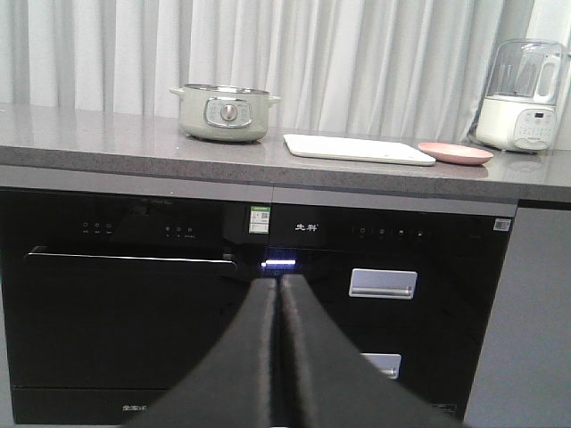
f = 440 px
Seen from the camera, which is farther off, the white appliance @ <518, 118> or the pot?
The white appliance

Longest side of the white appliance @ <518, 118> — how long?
0.37 m

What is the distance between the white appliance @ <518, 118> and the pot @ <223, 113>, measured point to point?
0.97 m

